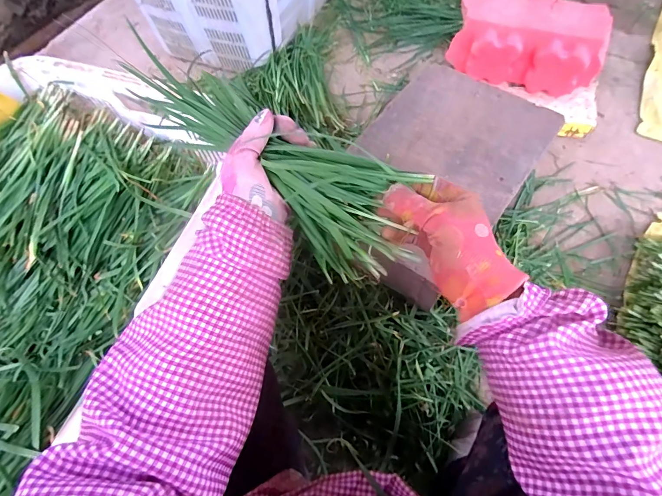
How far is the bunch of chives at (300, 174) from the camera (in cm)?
34.0
